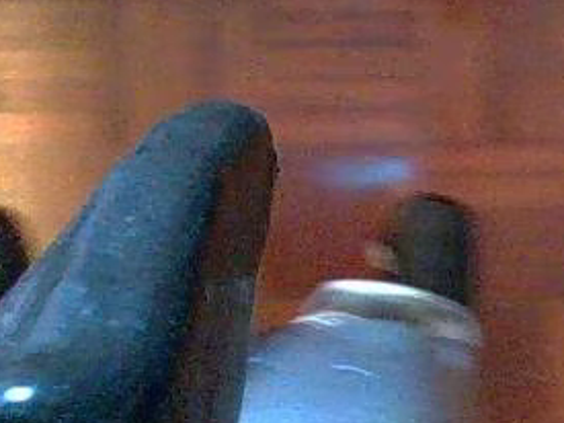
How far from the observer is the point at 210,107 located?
90 millimetres

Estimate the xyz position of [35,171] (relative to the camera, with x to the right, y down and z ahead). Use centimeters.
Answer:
(-19.7, -3.3, 71.9)

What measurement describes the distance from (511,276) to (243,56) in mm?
277

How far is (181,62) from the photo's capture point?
68.1 centimetres

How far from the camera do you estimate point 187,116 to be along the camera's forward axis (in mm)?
88

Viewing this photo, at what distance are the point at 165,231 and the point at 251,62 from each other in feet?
2.005

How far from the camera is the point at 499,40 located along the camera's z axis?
24.54 inches

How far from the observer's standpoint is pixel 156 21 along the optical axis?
0.680 m

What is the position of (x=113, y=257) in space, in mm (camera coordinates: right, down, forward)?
(-13, 3, 66)

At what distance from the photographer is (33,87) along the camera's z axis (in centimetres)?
71.0

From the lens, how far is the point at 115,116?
2.292 ft

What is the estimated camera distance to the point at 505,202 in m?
0.639

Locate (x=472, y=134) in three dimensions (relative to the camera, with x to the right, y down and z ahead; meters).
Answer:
(0.150, -0.060, 0.638)

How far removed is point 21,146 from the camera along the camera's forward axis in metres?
0.719
